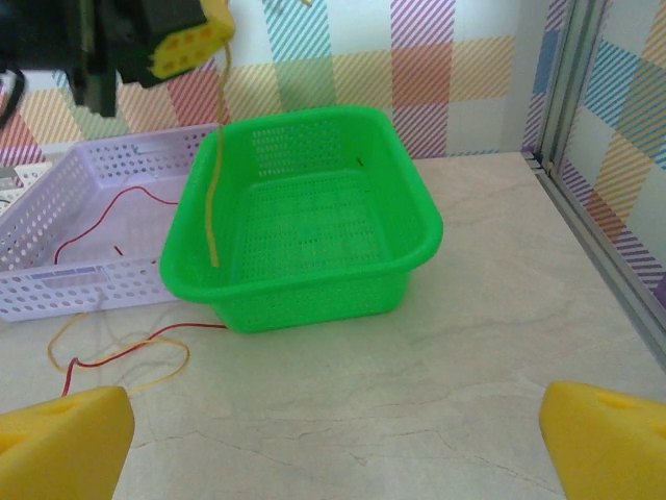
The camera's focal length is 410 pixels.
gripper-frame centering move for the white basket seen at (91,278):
Left: 25.5 cm, then down: 14.4 cm.
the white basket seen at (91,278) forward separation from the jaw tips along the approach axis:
30.5 cm.
